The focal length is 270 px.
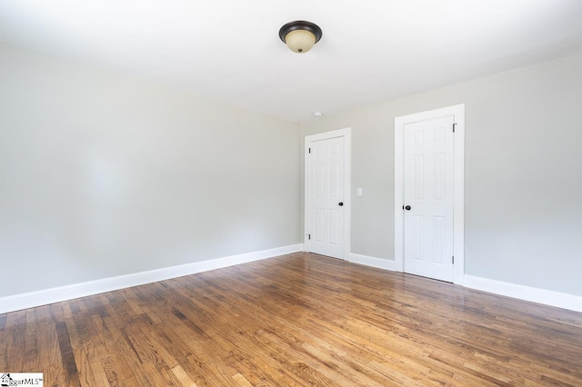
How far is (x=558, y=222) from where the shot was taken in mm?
2773

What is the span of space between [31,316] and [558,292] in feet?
17.0

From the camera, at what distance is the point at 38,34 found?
2418 millimetres

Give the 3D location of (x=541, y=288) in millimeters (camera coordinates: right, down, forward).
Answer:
(2656, 1008, 2855)

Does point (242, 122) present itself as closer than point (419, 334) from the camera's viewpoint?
No

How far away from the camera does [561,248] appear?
276 cm

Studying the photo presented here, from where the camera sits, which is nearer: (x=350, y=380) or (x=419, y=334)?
(x=350, y=380)

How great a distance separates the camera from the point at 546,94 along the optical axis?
2844 millimetres

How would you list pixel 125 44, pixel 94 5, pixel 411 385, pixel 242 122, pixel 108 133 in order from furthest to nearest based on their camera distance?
pixel 242 122 > pixel 108 133 > pixel 125 44 > pixel 94 5 > pixel 411 385

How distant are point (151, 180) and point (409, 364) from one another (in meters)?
3.38

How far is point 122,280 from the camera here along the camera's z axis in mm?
3252

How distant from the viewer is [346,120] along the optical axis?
15.2 feet

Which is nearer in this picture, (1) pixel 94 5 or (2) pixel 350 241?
(1) pixel 94 5

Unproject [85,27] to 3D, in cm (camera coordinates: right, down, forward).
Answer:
(-177, -142, 231)

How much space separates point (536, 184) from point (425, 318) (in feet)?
6.30

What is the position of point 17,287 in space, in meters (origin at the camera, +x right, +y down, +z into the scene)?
(-2.69, 0.93, 2.65)

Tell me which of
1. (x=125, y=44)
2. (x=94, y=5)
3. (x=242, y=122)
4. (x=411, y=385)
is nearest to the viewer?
(x=411, y=385)

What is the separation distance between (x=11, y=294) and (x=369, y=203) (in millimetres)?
4420

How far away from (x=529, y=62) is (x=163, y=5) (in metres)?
3.58

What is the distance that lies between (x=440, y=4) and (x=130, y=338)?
351 centimetres

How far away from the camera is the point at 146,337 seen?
7.13 ft

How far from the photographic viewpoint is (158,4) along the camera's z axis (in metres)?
2.03

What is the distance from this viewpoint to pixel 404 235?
3.95 metres
